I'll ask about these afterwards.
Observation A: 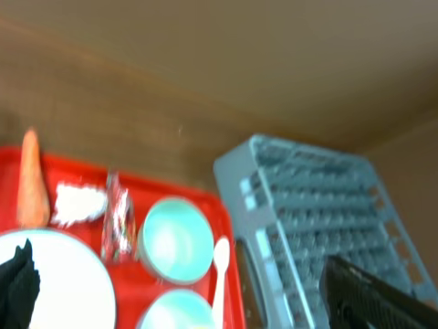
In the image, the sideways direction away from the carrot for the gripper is right.
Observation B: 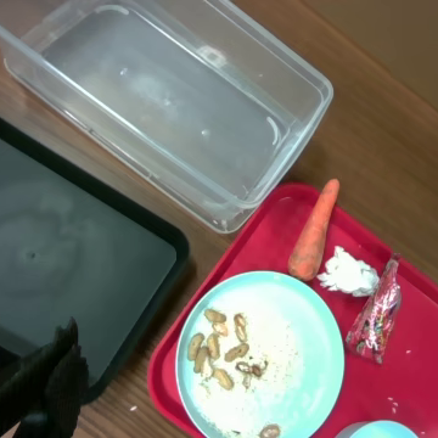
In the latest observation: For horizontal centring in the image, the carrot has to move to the left.
